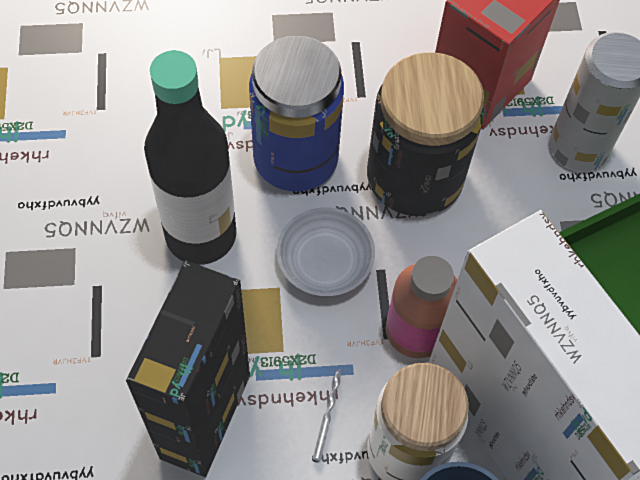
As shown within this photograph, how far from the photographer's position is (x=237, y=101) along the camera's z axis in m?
0.935

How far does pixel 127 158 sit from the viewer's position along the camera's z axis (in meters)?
0.906

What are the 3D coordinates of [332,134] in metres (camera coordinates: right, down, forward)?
(0.010, -0.084, 0.834)

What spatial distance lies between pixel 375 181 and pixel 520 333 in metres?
0.272

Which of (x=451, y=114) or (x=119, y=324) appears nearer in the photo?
(x=451, y=114)

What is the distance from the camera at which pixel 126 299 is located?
0.847 metres

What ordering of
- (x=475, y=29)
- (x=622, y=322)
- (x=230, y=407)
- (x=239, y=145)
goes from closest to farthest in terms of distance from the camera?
(x=622, y=322)
(x=230, y=407)
(x=475, y=29)
(x=239, y=145)

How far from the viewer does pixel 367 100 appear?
93.9 centimetres

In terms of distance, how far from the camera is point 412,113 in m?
0.783

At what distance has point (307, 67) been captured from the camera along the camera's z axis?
0.797m

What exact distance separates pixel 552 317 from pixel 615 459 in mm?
89

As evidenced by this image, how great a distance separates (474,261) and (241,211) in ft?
0.964

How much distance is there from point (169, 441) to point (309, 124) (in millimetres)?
258

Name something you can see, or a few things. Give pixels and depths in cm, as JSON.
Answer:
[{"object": "jar", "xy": [296, 112], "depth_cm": 78.6}, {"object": "box", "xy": [497, 43], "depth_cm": 82.6}]

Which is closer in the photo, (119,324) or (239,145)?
(119,324)

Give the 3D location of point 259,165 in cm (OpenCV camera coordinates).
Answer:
(-5.1, -6.3, 88.2)

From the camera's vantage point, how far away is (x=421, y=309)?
760mm

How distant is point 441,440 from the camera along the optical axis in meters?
0.680
